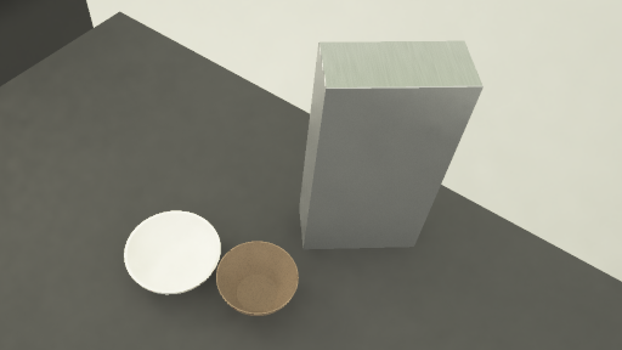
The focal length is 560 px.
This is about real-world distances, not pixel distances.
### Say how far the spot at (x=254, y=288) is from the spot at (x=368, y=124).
232 mm

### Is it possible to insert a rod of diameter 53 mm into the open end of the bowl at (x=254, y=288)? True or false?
true

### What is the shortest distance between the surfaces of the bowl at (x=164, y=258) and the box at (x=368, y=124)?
96 mm

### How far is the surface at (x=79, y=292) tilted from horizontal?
0 degrees

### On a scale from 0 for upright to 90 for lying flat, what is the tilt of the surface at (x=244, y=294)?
89 degrees

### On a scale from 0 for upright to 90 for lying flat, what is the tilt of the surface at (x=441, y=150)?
0 degrees

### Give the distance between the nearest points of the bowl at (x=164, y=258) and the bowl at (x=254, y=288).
9 mm

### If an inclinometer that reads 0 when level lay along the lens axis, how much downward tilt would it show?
50 degrees

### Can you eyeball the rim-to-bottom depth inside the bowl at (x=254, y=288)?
37 mm

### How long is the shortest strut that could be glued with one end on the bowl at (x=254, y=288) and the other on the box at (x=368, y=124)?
38 mm

